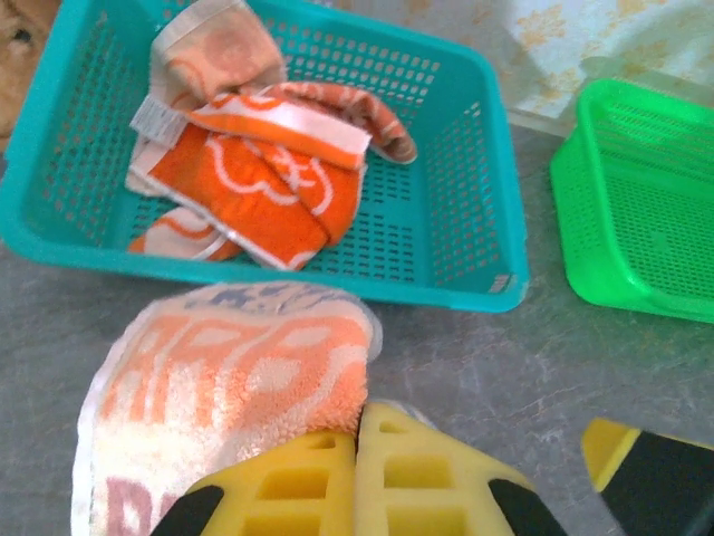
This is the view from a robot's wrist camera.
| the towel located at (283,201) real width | 165 millimeters |
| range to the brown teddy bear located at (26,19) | 308 millimeters |
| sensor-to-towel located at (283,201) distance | 370 millimeters |
